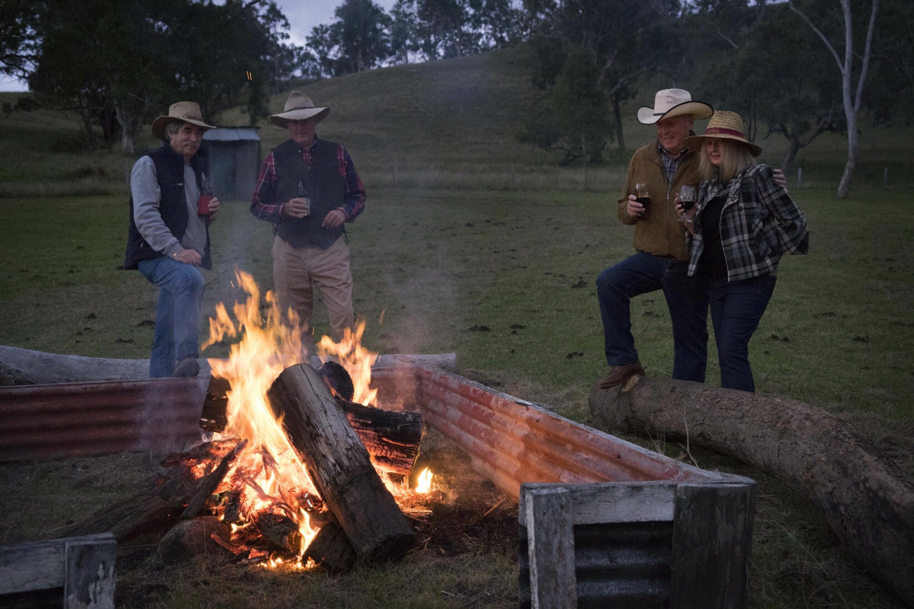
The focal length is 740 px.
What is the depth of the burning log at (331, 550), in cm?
338.7
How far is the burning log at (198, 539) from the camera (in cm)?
345.9
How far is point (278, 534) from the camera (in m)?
3.580
